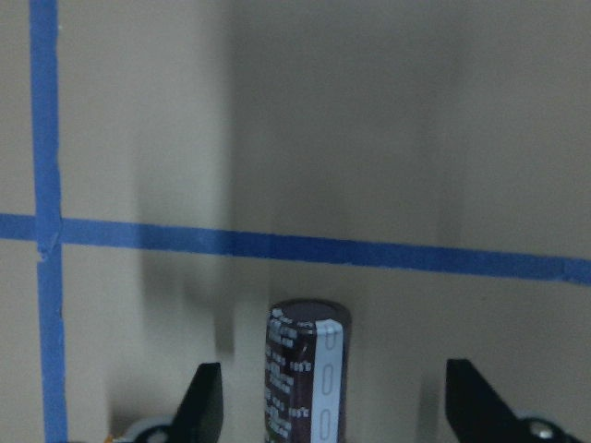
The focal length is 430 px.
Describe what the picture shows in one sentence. A dark cylinder with pale printing and a light stripe stands on a pale surface marked with blue tape lines, with black gripper fingers at the bottom edge.
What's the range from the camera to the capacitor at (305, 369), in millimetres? 139 millimeters
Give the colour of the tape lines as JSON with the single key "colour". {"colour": "blue"}
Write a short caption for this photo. Dark cylinder near crossed blue lines
